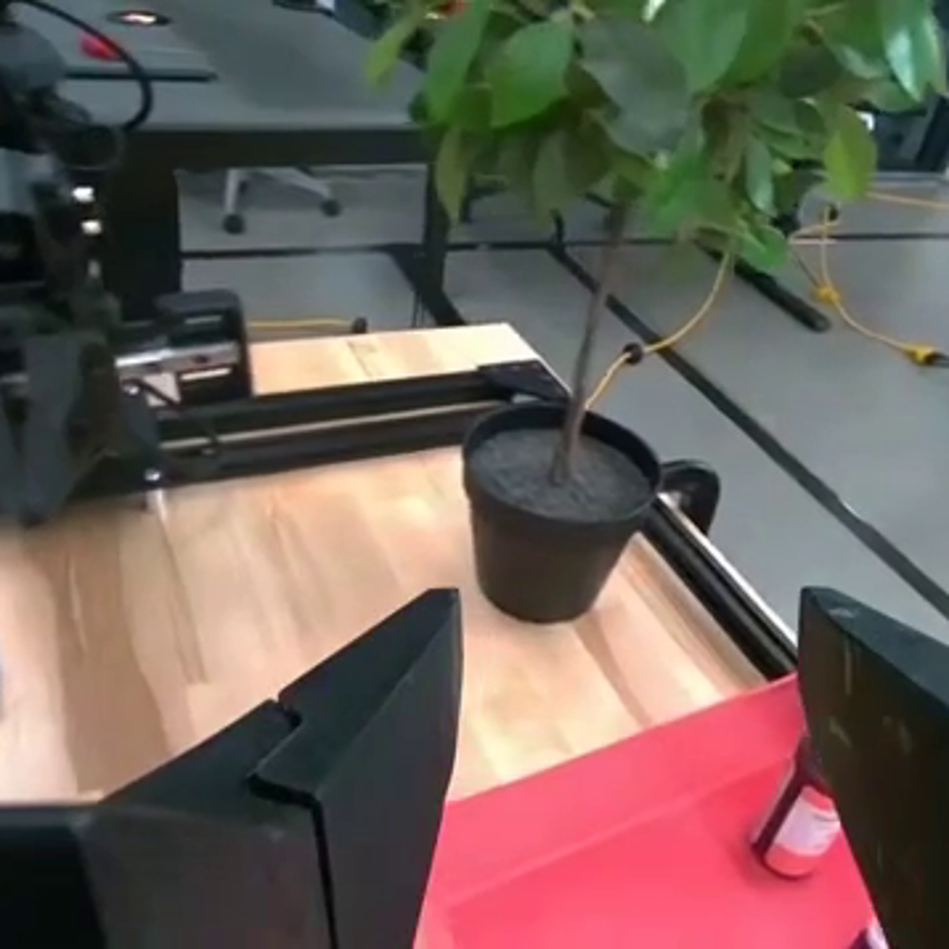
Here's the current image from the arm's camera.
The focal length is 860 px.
Q1. lateral offset of the black pot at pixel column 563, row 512 from the end effector's fingertips. Measure in meters.
A1. Left: 0.007 meters.

Q2. The black pot: how far in front of the fingers, along the direction the hand points?
A: 0.196 meters
B: 0.359 meters
A2. B

